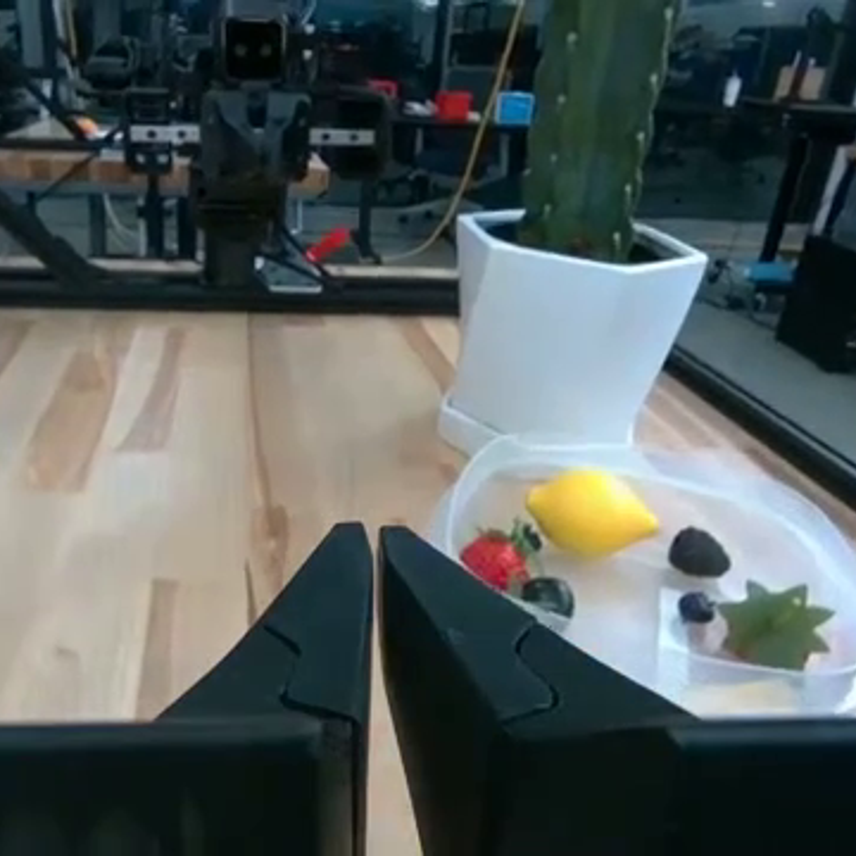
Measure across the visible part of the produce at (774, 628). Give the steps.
Actual size ≈ 3.0 cm
Opposite edges: (771, 665), (778, 592)
Size in pixels = sqrt((778 - 771)^2 + (665 - 592)^2) = 73 px
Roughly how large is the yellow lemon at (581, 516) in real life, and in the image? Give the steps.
Actual size ≈ 4.8 cm
Opposite edges: (545, 535), (630, 492)
Size in pixels = sqrt((630 - 545)^2 + (535 - 492)^2) = 95 px
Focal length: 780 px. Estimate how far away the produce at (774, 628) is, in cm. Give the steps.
Depth = focal length * actual size / size in pixels = 780 * 3.0 / 73 = 32.1 cm
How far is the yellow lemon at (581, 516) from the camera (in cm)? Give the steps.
Depth = focal length * actual size / size in pixels = 780 * 4.8 / 95 = 39.4 cm
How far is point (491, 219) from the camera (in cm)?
49.1
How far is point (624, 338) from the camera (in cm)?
42.7
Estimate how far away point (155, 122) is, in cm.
55.8
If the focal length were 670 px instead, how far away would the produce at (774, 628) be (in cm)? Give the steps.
Depth = focal length * actual size / size in pixels = 670 * 3.0 / 73 = 27.5 cm
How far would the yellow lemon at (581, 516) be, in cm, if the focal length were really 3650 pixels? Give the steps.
Depth = focal length * actual size / size in pixels = 3650 * 4.8 / 95 = 184.4 cm
